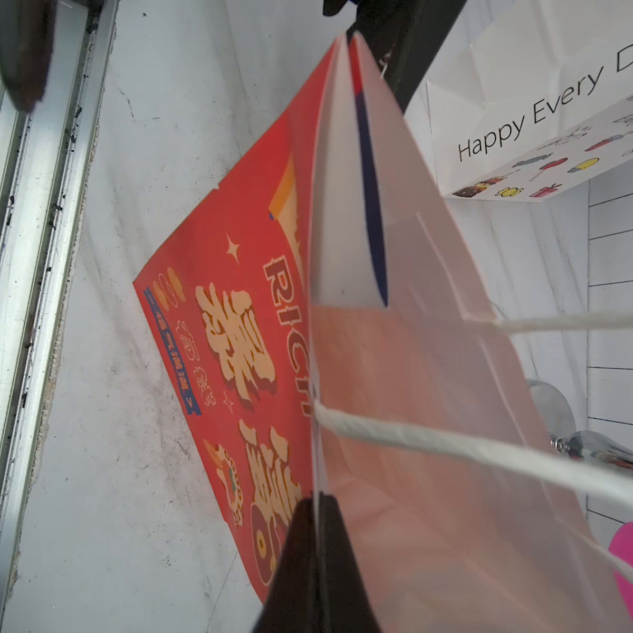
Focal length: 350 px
the white bag at x=579, y=82 side relative to gripper (left/right) ... right
the white bag at x=579, y=82 offset from the jaw tips along pointing direction (inches) ... 11.7
in-hand camera vertical offset from the tool axis to the white bag at x=579, y=82 (inches; positive means up) ... 4.7
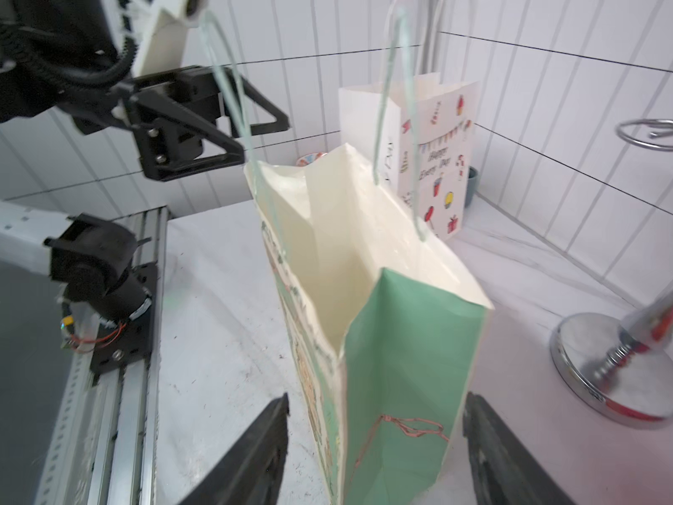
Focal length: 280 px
the white bag at x=446, y=102 side relative to gripper (left/right) ... right
the white bag at x=446, y=102 offset from the jaw tips along pointing direction (inches) ... 15.1
in-hand camera vertical offset from the tool axis to the white bag at x=446, y=102 (inches; count up as positive) ... 3.4
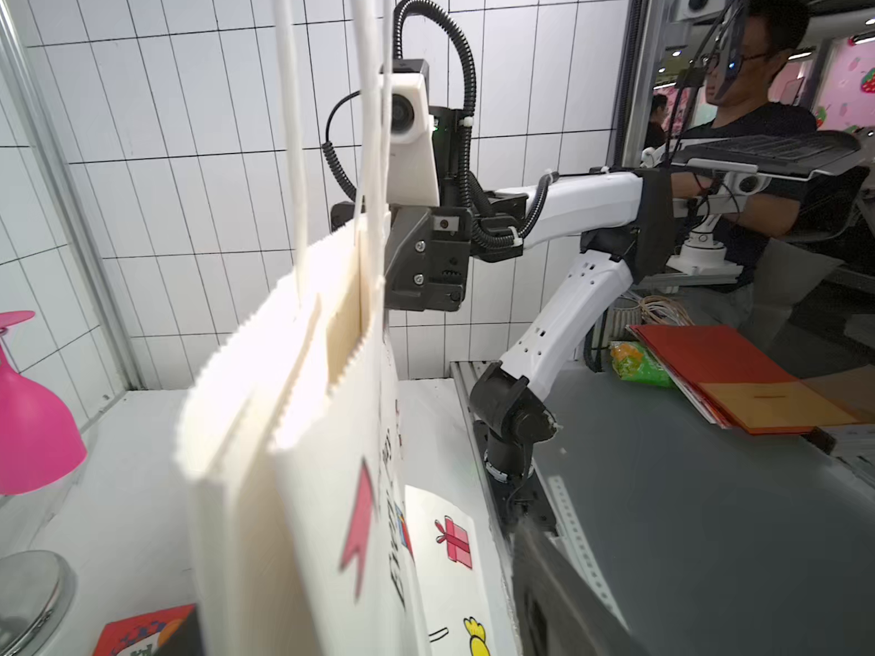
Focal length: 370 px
the paper at x=443, y=537 side relative to gripper (left/right) ... right
the paper at x=443, y=537 offset from the jaw tips along pointing direction (inches) ... 8.0
in-hand camera vertical offset from the tool axis to the paper at x=443, y=537 (inches; count up as positive) ... -11.4
